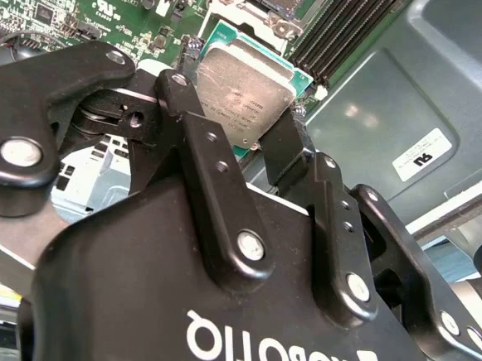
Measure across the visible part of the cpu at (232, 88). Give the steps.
Physical span: about 4.6 cm
Endpoints: (197, 65), (278, 118)
Span in the image = sqrt((278 - 197)^2 + (118 - 65)^2) = 97 px
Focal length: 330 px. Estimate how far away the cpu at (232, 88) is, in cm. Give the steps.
Distance from the camera = focal length * physical span / span in the image = 330 * 4.6 / 97 = 15.6 cm
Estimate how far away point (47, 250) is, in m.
0.061
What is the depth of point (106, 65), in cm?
9.9
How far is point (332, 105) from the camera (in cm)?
26.1
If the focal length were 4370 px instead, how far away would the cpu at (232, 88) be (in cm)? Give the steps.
Distance from the camera = focal length * physical span / span in the image = 4370 * 4.6 / 97 = 207.2 cm
